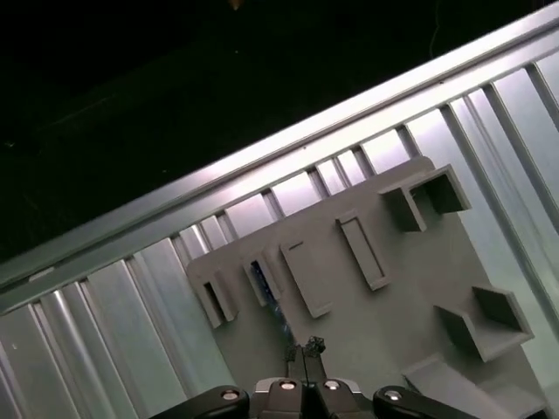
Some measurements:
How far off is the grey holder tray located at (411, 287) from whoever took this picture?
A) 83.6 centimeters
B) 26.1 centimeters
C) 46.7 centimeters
B) 26.1 centimeters
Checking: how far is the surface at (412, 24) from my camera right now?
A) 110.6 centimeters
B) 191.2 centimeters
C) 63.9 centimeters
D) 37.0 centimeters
A) 110.6 centimeters
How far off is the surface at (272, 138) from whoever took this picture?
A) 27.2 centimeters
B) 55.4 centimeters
A) 27.2 centimeters
